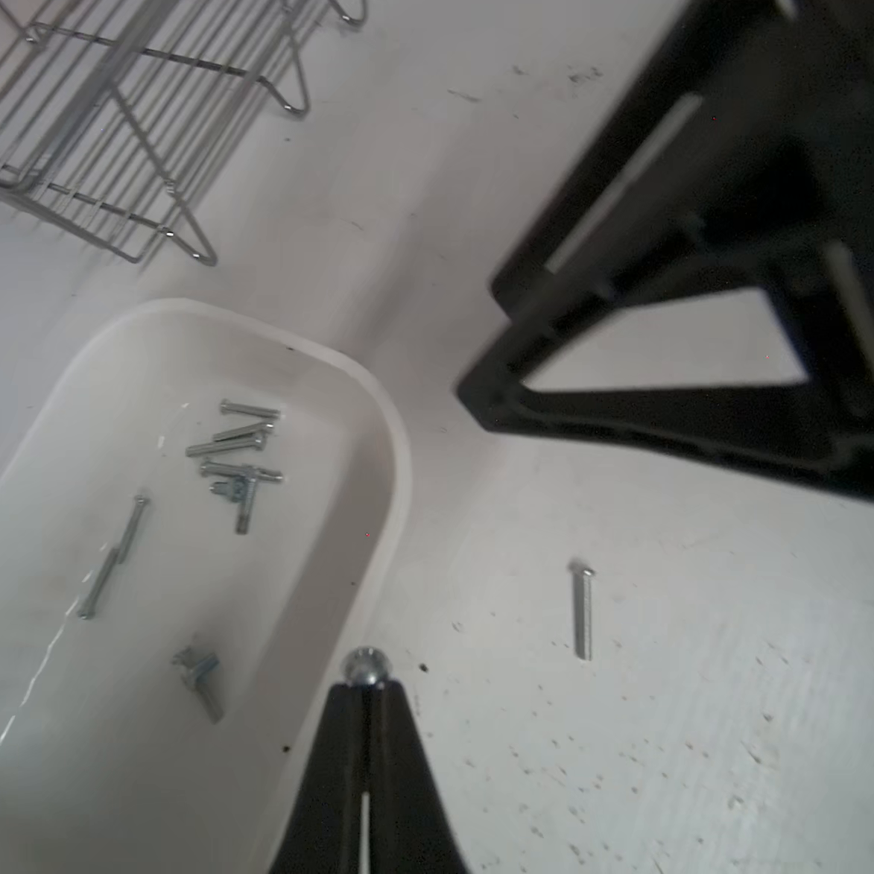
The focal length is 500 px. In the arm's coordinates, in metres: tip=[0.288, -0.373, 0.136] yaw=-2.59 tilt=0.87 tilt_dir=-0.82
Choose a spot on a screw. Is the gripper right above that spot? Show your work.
Screw: at (364, 669)
Spot straight below the gripper: (435, 662)
Offset right in the image ≈ 0.000 m
Offset up in the image ≈ 0.005 m
Image right, in the arm's axes = (cos(yaw), sin(yaw)) = (cos(-2.59), sin(-2.59)) = (-0.852, -0.524)
Image up, in the arm's axes = (-sin(yaw), cos(yaw)) = (0.524, -0.852)
Move = offset right × image right + offset up × image up = 0.000 × (-0.852, -0.524) + 0.005 × (0.524, -0.852) = (0.003, -0.004) m
New position = tip + move = (0.288, -0.373) + (0.003, -0.004) = (0.291, -0.377) m
Distance to move = √(0.003² + (-0.004)²) = 0.005 m
Lined up (within 0.02 m)? 0.005 < 0.02, so yes
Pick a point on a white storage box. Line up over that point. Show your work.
White storage box: at (396, 460)
Spot straight below the gripper: (435, 662)
Offset right in the image ≈ -0.003 m
Offset up in the image ≈ 0.063 m
Image right, in the arm's axes = (cos(yaw), sin(yaw)) = (cos(-2.59), sin(-2.59)) = (-0.852, -0.524)
Image up, in the arm's axes = (-sin(yaw), cos(yaw)) = (0.524, -0.852)
Move = offset right × image right + offset up × image up = -0.003 × (-0.852, -0.524) + 0.063 × (0.524, -0.852) = (0.036, -0.052) m
New position = tip + move = (0.288, -0.373) + (0.036, -0.052) = (0.324, -0.425) m
Distance to move = √(0.036² + (-0.052)²) = 0.063 m
Lined up before moving (within 0.02 m)? 0.063 ≥ 0.02, so no
